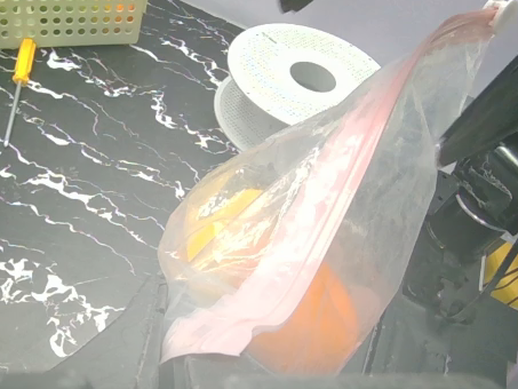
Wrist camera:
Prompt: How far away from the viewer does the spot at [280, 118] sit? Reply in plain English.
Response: Estimated at 51.6 centimeters.

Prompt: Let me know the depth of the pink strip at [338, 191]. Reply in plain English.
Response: The depth is 13.1 centimeters.

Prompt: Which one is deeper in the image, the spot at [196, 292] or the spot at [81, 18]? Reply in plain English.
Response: The spot at [81, 18], I'd say.

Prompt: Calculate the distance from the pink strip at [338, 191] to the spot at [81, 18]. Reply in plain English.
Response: 54.3 centimeters or so.

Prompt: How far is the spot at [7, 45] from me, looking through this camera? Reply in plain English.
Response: I'd estimate 55.5 centimeters.

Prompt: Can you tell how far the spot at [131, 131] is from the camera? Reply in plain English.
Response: The camera is 53.7 centimeters from the spot at [131, 131].

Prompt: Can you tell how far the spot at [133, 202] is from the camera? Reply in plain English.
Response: Its depth is about 47.4 centimeters.

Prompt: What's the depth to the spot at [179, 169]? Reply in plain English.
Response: It's about 52.0 centimeters away.

